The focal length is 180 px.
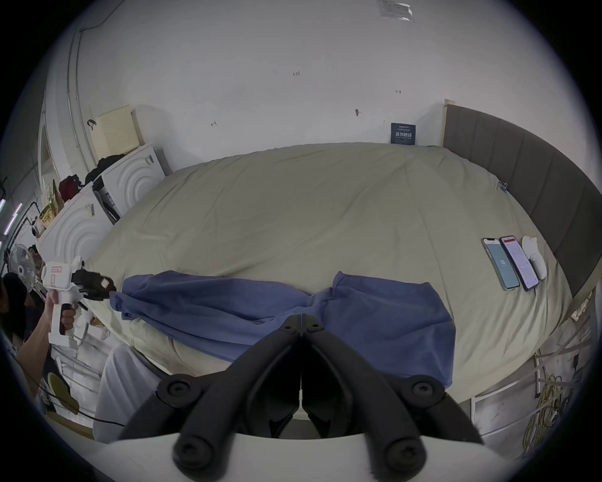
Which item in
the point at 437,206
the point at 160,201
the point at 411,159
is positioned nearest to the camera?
the point at 437,206

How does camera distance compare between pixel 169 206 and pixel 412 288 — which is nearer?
pixel 412 288

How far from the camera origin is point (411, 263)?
11.24 inches

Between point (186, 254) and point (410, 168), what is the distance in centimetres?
77.7

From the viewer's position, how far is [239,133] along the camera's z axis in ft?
3.45

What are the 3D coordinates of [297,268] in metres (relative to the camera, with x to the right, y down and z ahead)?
(-0.007, 0.048, 0.316)

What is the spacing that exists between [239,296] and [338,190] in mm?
379

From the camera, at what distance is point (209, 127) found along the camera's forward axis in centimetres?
102.5

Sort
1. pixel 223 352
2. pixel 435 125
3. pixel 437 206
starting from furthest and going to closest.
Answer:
pixel 435 125, pixel 437 206, pixel 223 352

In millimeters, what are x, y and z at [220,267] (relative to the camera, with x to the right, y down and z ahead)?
(-165, 53, 340)

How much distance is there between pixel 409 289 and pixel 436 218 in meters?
0.23

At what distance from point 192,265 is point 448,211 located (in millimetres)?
654

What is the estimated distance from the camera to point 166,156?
1.20 meters

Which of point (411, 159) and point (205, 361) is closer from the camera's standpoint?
point (205, 361)

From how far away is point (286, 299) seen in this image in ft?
0.87

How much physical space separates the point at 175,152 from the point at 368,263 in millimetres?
1700

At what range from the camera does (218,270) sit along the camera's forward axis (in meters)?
0.34

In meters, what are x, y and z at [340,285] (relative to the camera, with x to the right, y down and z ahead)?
(0.061, 0.069, 0.267)

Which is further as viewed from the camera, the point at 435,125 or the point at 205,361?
the point at 435,125

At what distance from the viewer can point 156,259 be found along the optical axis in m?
0.39

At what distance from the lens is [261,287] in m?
0.28

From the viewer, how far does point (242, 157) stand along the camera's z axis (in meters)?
0.96

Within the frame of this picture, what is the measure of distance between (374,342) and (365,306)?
54 mm
